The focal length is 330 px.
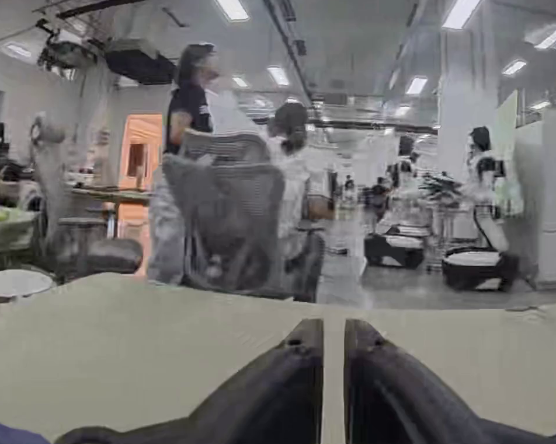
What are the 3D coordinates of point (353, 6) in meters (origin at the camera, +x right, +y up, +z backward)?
(1.406, 4.334, -5.599)

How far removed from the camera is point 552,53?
4800 millimetres

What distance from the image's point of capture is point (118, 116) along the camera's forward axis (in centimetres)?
716.3

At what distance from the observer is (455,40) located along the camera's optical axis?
4989 millimetres

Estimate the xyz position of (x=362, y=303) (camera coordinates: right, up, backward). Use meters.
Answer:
(0.630, -0.638, -2.457)

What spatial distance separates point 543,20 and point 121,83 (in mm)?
9778

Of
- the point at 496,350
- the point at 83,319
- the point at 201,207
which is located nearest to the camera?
the point at 496,350

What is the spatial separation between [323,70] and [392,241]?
5744mm

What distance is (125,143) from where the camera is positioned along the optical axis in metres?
7.185

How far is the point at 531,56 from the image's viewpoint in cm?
506.4

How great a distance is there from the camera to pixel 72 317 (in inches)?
30.53

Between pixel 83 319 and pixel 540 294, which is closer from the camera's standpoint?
pixel 83 319

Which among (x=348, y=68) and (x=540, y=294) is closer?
(x=540, y=294)

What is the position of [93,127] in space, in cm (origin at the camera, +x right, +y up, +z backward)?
(-415.1, 193.5, -651.5)

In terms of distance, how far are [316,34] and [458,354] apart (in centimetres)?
768.6

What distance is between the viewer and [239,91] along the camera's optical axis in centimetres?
781.4

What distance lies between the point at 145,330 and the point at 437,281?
293.1 centimetres

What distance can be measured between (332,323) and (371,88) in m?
7.585

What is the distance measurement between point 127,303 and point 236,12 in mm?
4674

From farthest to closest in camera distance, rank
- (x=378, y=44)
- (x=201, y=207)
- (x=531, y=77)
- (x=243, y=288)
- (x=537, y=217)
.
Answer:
(x=378, y=44)
(x=531, y=77)
(x=537, y=217)
(x=243, y=288)
(x=201, y=207)

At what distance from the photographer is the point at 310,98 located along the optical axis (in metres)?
7.859

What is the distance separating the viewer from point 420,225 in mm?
3779
